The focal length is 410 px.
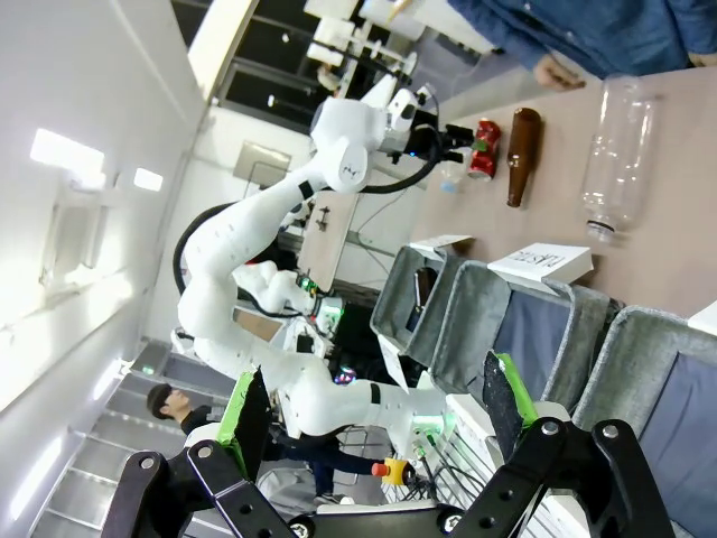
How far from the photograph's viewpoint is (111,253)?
11.768 ft

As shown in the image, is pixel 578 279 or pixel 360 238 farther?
pixel 360 238

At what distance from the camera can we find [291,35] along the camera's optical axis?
4.684 m

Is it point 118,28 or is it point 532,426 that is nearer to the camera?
point 532,426

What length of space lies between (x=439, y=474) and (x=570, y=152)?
764mm

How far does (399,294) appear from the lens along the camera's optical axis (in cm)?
101.4

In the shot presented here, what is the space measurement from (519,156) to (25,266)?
288.9 cm

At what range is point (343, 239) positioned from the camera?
203.2cm

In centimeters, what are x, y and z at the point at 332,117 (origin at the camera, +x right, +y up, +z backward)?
(-4.9, 29.5, -71.1)

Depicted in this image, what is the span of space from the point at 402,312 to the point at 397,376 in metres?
0.186

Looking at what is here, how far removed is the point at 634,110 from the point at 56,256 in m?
3.393

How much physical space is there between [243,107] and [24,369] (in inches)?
165.25

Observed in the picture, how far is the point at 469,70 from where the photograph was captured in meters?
3.004

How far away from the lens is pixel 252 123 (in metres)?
5.138

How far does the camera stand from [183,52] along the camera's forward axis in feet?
12.330

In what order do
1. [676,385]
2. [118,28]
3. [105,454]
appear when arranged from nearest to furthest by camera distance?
[676,385], [118,28], [105,454]

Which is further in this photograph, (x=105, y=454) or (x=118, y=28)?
(x=105, y=454)

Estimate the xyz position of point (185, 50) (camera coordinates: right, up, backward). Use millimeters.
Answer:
(-1940, 2530, -3791)

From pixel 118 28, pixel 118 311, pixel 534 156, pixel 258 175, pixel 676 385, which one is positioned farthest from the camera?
pixel 258 175

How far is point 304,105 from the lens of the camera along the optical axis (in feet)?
16.894

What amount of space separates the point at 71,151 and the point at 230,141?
2.988m

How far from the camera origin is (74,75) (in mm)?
2024

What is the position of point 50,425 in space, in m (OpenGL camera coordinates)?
(-2.687, -1.290, -2.669)
